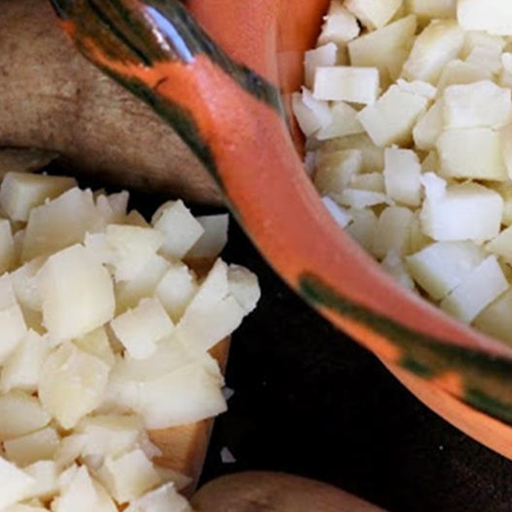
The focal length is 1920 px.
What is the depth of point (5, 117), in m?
0.407
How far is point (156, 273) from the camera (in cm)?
38.5
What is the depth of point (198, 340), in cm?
37.9
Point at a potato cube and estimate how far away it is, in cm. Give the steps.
Pixel: (74, 293)
Edge pixels: (74, 244), (74, 337)
Apparent size = 337 - 244 = 93 px
Physical size: about 1.8 cm
Depth = focal length * physical size / apparent size = 1920 * 1.8 / 93 = 37.2 cm
